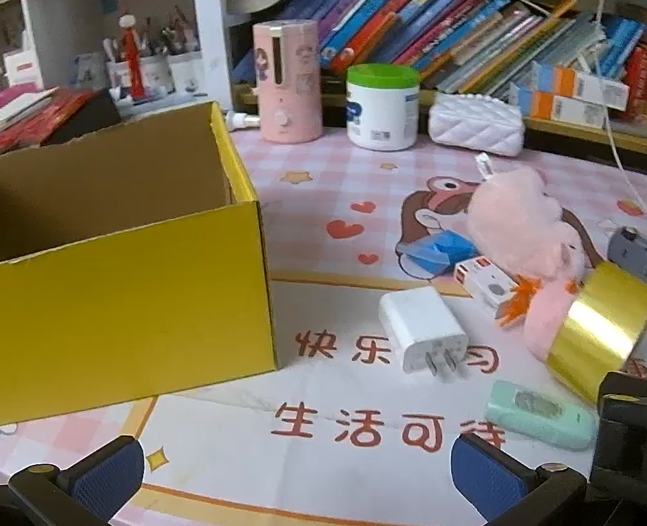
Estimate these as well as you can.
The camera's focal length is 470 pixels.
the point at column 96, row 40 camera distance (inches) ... 35.2
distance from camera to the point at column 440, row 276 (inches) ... 14.7
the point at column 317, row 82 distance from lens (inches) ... 23.5
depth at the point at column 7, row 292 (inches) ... 8.0
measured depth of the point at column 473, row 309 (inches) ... 13.4
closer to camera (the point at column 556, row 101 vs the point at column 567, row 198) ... point at column 567, row 198
